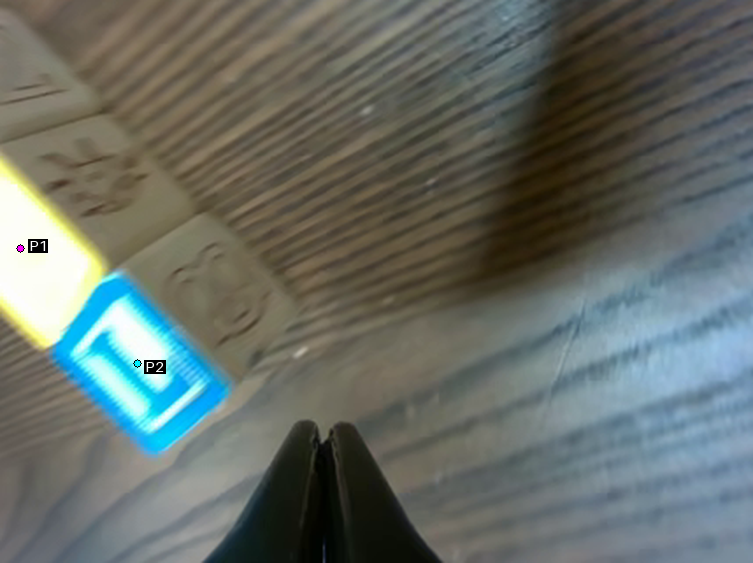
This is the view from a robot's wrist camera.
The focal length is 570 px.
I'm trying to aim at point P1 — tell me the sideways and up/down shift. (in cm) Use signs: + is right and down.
-5.4, -2.8
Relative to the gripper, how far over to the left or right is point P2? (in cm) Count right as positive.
-3.3
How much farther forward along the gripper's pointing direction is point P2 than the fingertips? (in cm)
1.3
